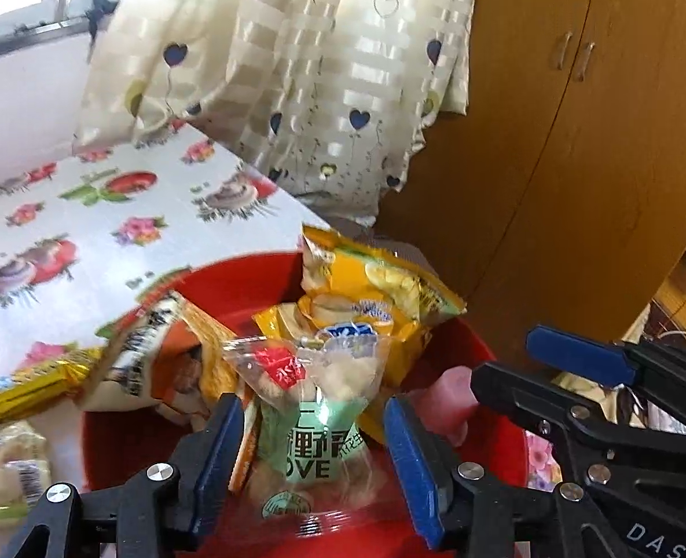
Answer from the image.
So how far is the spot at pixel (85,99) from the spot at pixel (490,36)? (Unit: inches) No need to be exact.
Approx. 33 in
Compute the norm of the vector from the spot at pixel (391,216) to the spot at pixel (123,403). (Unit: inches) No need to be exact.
Approx. 39 in
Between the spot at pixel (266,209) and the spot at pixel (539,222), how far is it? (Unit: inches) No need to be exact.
Approx. 27 in
